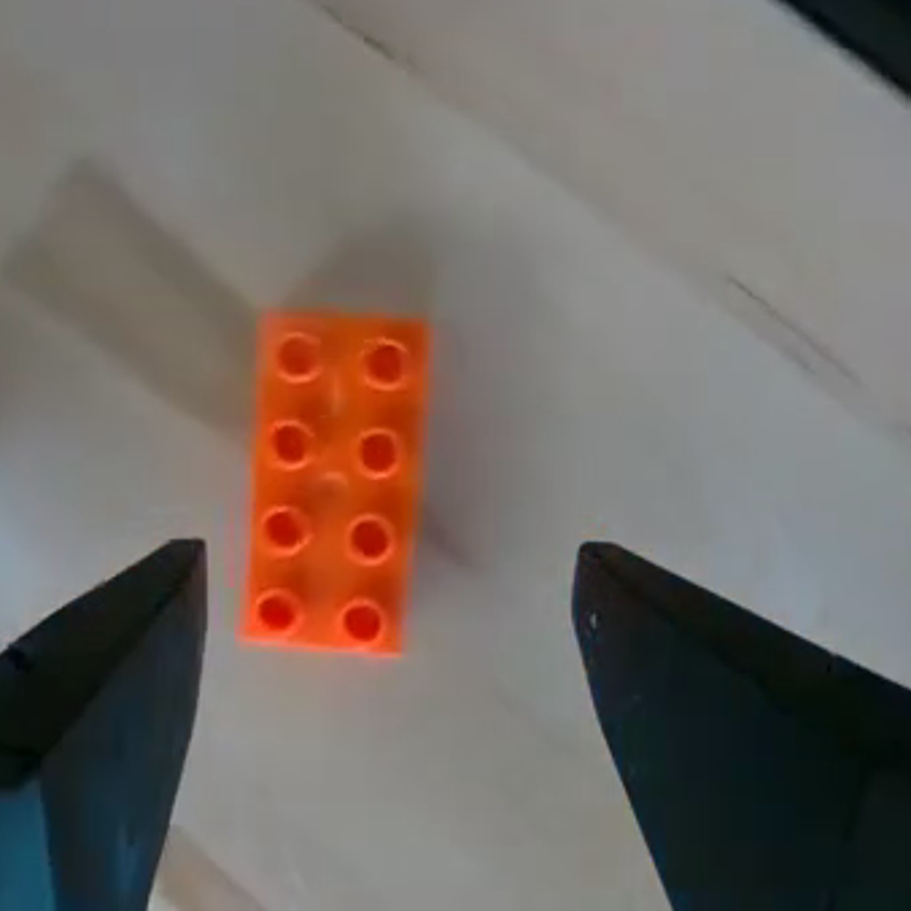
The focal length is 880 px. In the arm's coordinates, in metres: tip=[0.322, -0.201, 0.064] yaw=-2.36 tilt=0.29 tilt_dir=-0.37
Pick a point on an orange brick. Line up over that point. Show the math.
Orange brick: at (335, 483)
Going straight down, the gripper lands at: (418, 511)
Error right in the image ≈ -0.016 m
Error up in the image ≈ 0.006 m
Image right, in the arm's axes = (cos(yaw), sin(yaw)) = (cos(-2.36), sin(-2.36)) = (-0.710, -0.704)
Image up, in the arm's axes = (-sin(yaw), cos(yaw)) = (0.704, -0.710)
Move = error right · image right + error up · image up = -0.016 · (-0.710, -0.704) + 0.006 · (0.704, -0.710) = (0.016, 0.007) m
New position = tip + move = (0.322, -0.201) + (0.016, 0.007) = (0.338, -0.194) m
Distance to move = √(0.016² + 0.007²) = 0.017 m
Lined up to begin with (within 0.02 m)? 0.017 < 0.02, so yes
